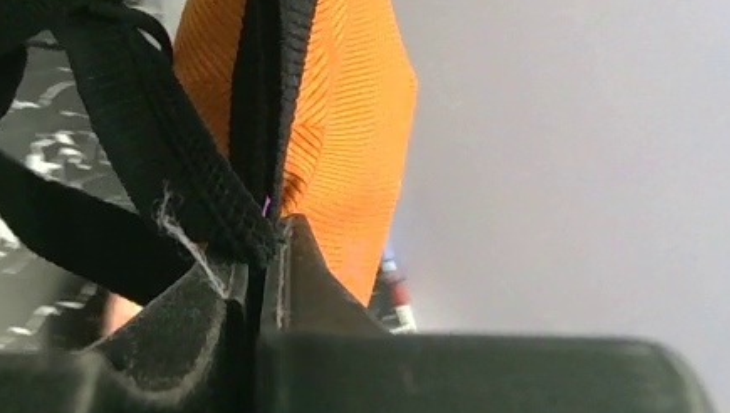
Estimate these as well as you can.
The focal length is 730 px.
Estimate depth: the surface at (219, 46). Round it. Write numbers in words.
Answer: Five inches
What's the camera depth reading for the surface at (220, 130)? Round it. Write numbers in words.
Answer: Five inches
Which is farther away in this picture, the surface at (207, 197) or the surface at (457, 289)?
Answer: The surface at (457, 289)
Tell me the distance between the surface at (207, 197) and the surface at (410, 289). Round it. Write numbers in words.
Answer: Twenty-nine inches
Could you estimate how far the surface at (410, 289) is from the camera? Round it. Write numbers in words.
Answer: Thirty-four inches
What depth would a depth sensor at the camera report for the surface at (239, 36)? Round it. Write numbers in words.
Answer: Five inches
What's the range from the camera to the surface at (651, 299)? Round it. Write numbers in words.
Answer: Twenty-nine inches
